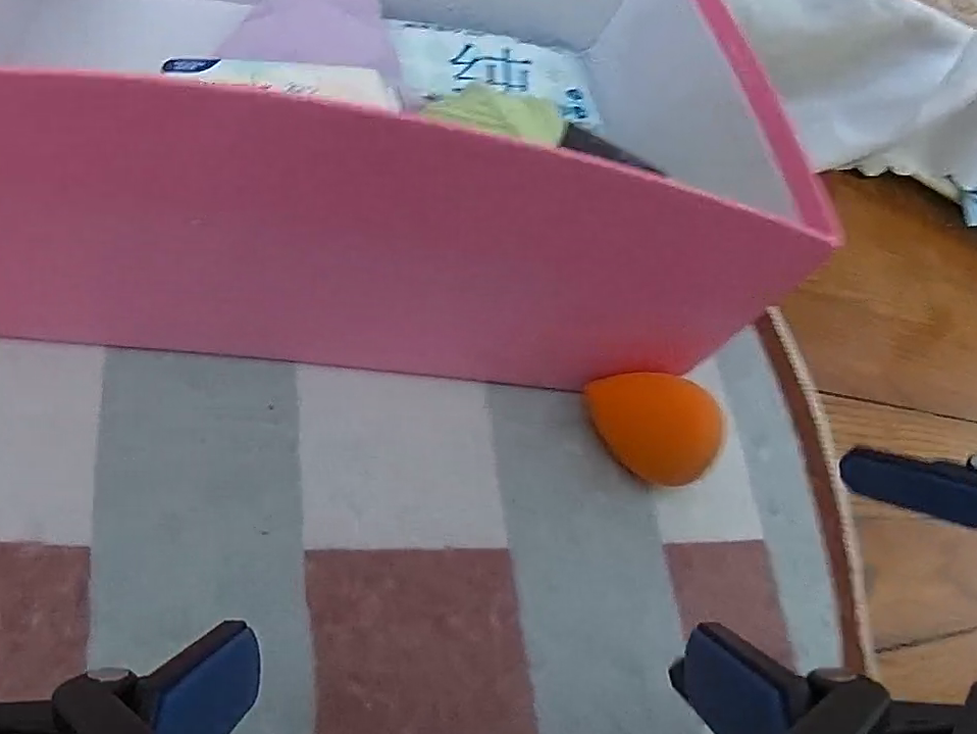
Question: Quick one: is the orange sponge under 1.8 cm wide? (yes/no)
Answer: No

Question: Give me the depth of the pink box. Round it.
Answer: 15 cm

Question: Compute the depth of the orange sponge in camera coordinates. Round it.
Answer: 26 cm

